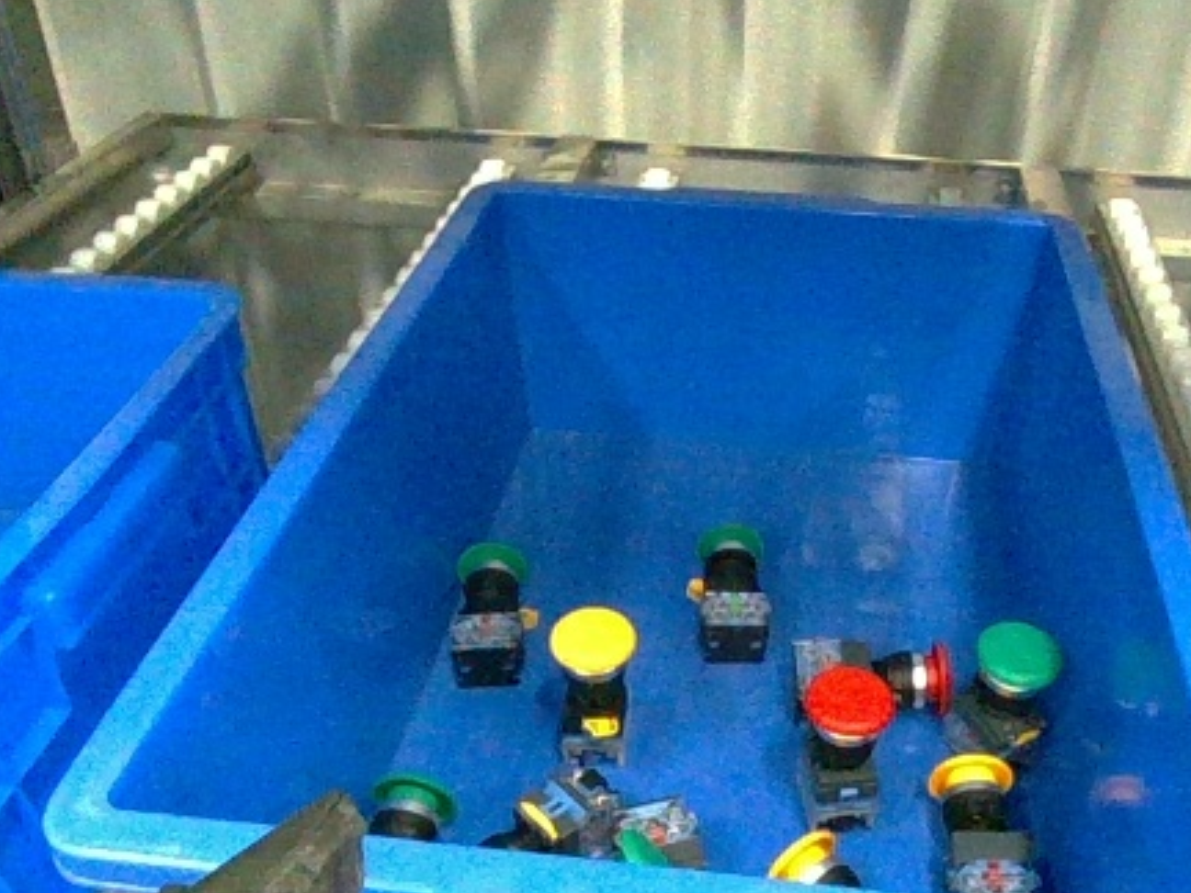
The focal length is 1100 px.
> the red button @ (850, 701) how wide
Maybe 4.0 centimeters.
